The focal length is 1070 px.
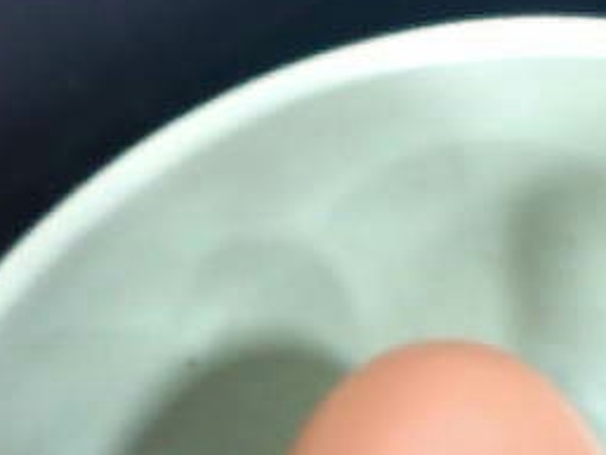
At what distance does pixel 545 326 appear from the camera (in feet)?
0.493

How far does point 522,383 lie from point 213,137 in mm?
41

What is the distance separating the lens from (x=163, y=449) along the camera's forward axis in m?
0.144

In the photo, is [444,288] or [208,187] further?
[444,288]

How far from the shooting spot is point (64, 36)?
0.158 m

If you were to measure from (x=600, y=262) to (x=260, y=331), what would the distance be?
0.156 ft

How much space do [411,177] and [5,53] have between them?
0.205 ft

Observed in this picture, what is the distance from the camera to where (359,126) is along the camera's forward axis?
0.112 m

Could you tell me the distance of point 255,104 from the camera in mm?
99

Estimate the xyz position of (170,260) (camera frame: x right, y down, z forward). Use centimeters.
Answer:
(-1.4, 0.4, 11.8)

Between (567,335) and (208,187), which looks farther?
(567,335)

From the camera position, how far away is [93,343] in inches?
4.60

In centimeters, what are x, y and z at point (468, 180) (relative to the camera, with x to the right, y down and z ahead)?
(2.1, -0.6, 13.4)

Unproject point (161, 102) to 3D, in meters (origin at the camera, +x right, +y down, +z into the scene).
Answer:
(-0.020, -0.018, 0.157)

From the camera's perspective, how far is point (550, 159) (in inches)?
5.00

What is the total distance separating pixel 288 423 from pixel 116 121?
0.049m

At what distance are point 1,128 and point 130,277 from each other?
0.053 meters

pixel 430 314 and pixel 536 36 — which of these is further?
pixel 430 314

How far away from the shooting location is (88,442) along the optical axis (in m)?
0.129

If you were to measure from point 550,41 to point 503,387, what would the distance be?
0.035 metres

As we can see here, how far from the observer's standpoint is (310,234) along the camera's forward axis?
13.6 cm
